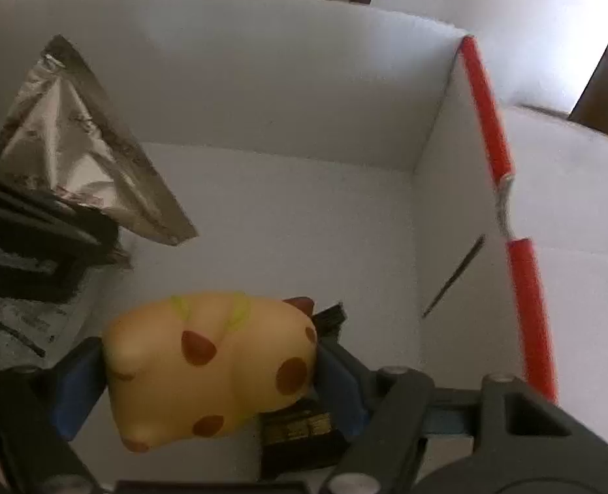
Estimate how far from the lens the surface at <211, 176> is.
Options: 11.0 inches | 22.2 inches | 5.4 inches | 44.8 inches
11.0 inches
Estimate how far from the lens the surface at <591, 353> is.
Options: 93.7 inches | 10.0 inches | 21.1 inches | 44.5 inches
10.0 inches
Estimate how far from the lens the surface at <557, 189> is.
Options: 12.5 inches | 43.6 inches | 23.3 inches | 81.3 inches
12.5 inches
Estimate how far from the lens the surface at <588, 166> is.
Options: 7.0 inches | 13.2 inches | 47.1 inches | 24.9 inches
13.2 inches
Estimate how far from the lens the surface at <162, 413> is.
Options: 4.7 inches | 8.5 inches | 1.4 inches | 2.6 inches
4.7 inches
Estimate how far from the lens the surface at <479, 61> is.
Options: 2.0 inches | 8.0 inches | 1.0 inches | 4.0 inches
8.0 inches
